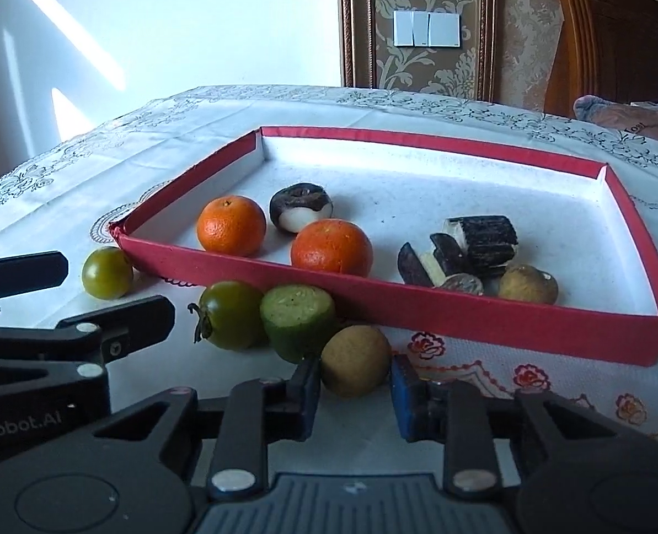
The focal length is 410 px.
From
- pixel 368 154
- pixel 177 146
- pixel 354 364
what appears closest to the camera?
pixel 354 364

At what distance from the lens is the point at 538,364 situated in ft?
0.561

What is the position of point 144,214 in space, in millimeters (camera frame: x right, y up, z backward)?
(-128, 36, -264)

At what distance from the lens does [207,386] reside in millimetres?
177

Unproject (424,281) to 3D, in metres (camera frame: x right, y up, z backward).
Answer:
(0.044, -0.007, -0.187)

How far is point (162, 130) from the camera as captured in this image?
0.533 metres

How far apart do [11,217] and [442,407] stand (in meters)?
0.469

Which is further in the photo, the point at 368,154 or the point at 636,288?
the point at 368,154

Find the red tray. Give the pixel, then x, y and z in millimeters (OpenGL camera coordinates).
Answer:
[476, 319], at (66, -24, -175)

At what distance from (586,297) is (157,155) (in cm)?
45.3

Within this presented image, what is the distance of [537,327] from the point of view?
16.6 centimetres

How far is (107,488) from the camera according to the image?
5.0cm

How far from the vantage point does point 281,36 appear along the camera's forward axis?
2.813 feet

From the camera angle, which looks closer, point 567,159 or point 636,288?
point 636,288

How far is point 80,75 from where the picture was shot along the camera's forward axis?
2.662ft

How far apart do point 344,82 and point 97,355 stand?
2.988 ft

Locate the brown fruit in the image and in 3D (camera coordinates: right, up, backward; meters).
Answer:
(354, 367), at (0.009, -0.034, -0.137)

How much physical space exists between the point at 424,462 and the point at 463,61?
1.032 meters

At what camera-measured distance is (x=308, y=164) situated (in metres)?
0.369
